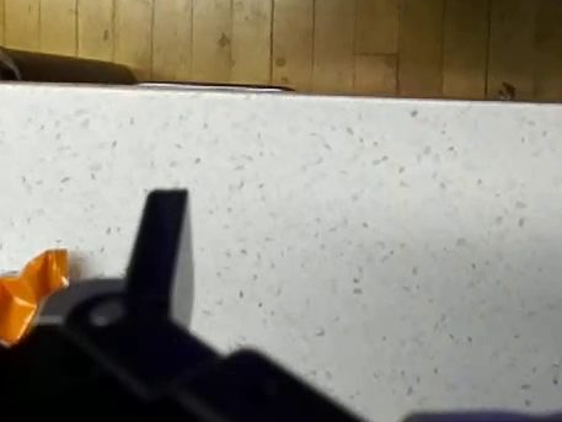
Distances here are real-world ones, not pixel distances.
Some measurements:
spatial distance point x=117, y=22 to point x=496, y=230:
1.07 m
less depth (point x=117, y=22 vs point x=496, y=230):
point x=496, y=230
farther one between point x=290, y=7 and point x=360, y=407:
point x=290, y=7
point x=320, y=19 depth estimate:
1.26 m
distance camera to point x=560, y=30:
1.19 m
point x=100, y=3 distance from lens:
1.33 m
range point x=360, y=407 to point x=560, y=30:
0.94 m
